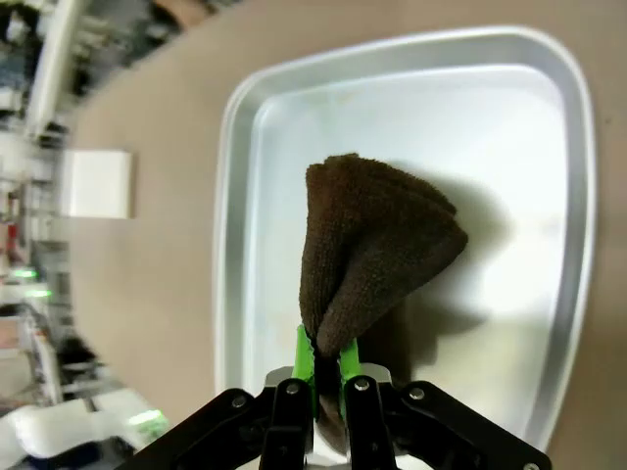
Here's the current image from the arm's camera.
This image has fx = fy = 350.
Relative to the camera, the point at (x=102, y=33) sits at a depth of 98.0 in.
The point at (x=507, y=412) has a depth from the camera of 7.6 in.
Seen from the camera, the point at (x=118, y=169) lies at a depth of 19.6 in.
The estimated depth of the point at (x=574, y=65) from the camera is 5.8 in.
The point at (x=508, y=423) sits 7.5 in from the camera.
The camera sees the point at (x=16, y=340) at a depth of 82.3 in.
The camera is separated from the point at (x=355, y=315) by 4.9 in.
